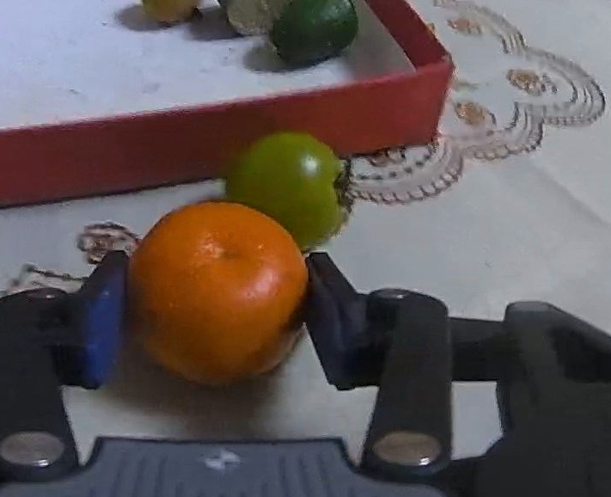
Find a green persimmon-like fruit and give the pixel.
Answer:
[291, 183]

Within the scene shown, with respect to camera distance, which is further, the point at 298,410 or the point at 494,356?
the point at 298,410

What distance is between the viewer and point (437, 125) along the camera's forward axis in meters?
0.234

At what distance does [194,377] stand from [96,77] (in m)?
0.157

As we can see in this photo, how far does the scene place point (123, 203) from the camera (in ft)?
0.654

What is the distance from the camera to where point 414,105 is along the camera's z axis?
0.219m

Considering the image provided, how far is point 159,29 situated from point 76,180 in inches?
4.67

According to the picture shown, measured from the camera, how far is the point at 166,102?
24.0cm

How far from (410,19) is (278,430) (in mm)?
169

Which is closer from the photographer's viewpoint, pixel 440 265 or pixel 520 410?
pixel 520 410

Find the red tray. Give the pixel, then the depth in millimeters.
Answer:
(34, 168), 178 millimeters

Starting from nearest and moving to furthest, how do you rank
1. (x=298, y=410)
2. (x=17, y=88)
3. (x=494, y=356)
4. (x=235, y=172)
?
(x=494, y=356) → (x=298, y=410) → (x=235, y=172) → (x=17, y=88)

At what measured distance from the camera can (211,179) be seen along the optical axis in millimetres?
208

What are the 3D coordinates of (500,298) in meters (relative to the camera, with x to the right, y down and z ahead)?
(0.060, 0.017, 0.191)

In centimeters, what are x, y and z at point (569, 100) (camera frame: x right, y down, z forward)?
(12.5, -6.3, 27.8)

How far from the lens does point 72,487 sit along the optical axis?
5.8 centimetres

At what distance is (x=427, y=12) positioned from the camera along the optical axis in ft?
1.055

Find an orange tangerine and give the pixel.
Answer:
[218,294]

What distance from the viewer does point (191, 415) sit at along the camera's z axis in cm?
15.3

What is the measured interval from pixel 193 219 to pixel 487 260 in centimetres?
10.5
